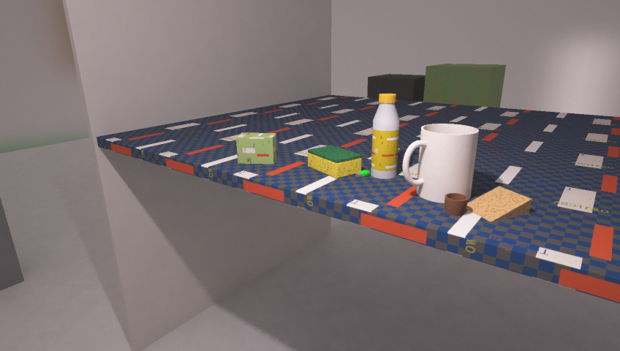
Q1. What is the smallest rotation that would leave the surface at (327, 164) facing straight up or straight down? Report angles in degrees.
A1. 89°

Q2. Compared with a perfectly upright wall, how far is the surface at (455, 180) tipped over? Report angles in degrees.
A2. 0°

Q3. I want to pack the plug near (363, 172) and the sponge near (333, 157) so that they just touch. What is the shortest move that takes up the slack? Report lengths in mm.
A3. 10 mm

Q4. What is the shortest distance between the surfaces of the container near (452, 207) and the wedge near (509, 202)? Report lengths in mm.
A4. 9 mm

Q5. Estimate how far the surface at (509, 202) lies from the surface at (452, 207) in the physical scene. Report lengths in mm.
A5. 85 mm

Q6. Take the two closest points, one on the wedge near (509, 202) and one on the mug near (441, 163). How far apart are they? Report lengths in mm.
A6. 12 mm

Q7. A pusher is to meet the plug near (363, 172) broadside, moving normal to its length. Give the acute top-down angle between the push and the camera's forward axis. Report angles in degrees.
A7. 37°

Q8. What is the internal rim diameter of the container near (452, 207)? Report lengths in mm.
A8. 27 mm

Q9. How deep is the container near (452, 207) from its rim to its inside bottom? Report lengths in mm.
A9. 18 mm

